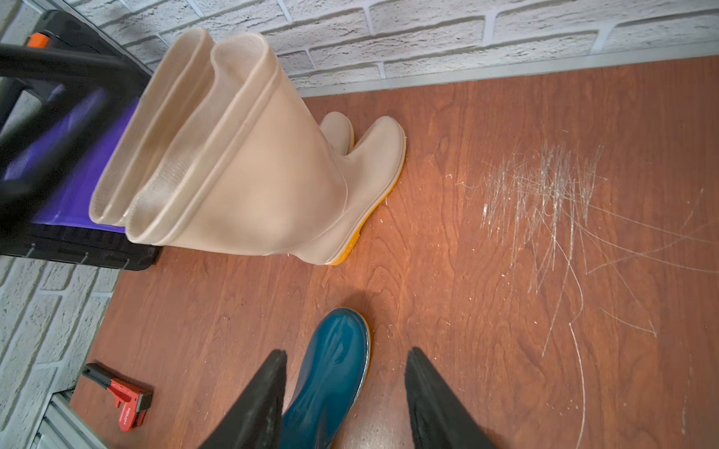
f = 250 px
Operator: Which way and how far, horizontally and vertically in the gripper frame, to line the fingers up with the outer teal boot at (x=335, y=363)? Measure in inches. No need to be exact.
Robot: Left: 1 in, then down: 8 in.
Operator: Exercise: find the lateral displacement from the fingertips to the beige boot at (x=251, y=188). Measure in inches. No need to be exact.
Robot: Left: 3 in.
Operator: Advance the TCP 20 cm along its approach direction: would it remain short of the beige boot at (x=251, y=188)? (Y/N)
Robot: N.
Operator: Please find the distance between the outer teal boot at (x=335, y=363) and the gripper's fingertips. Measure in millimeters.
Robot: 249 mm.
